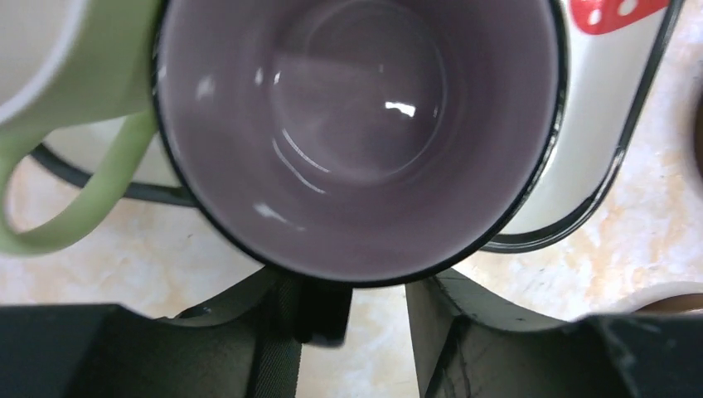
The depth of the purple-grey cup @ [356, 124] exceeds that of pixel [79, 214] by 1.5 inches.
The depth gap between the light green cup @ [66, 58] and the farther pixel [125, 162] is 2.6 inches.
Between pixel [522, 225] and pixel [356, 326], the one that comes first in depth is pixel [522, 225].
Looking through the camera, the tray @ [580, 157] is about 6.6 inches away.
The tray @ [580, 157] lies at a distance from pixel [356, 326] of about 5.6 inches.
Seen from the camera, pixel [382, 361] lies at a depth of 8.1 inches.
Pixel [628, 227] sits 7.1 inches from the camera.
